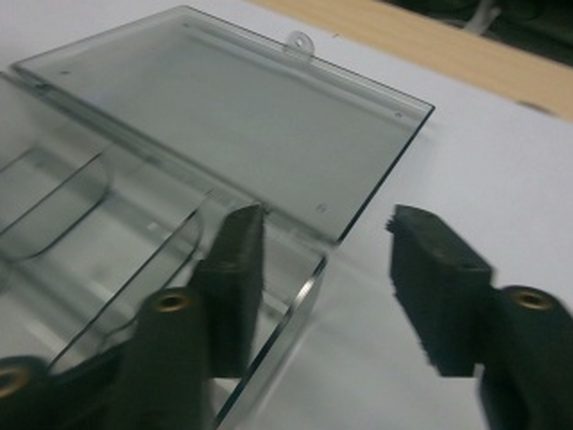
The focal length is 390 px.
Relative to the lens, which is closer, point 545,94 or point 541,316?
point 541,316

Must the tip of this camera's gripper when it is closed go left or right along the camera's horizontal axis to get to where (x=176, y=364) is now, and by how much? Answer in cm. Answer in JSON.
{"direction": "left", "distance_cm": 2.7}

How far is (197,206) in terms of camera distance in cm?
19.8

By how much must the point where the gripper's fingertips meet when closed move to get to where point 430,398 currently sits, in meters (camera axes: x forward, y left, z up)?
(0.038, -0.045, -0.065)

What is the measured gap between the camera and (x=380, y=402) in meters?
0.15

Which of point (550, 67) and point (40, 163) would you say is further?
point (550, 67)

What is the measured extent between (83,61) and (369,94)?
0.627 ft

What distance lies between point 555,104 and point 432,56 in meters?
0.10

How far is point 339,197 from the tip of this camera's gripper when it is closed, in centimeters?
9.2

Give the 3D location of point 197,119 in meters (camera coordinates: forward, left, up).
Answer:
(0.232, 0.053, 0.057)

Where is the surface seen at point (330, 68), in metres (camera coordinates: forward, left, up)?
(0.259, -0.029, 0.098)

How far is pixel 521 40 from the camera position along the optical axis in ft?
4.36

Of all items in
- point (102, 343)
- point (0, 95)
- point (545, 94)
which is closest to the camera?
point (102, 343)

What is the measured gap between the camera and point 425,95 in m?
0.25

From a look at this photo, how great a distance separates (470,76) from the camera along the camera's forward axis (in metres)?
0.29

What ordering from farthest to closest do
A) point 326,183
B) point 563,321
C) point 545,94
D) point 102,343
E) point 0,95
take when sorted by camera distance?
point 545,94
point 0,95
point 326,183
point 102,343
point 563,321

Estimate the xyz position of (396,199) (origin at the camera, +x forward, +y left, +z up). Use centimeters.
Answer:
(20.2, -5.7, 0.8)

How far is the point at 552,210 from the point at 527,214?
0.047ft

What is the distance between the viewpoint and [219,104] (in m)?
0.24

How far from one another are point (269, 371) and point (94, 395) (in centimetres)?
10.1

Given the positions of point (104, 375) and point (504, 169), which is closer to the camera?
point (104, 375)

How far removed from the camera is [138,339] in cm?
6.1

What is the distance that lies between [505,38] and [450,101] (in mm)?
1388

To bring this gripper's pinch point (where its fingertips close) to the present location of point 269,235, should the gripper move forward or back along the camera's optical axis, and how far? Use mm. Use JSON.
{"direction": "forward", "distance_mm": 77}

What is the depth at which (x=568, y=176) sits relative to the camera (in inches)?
8.25

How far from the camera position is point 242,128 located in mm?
229

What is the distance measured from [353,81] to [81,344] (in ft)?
0.69
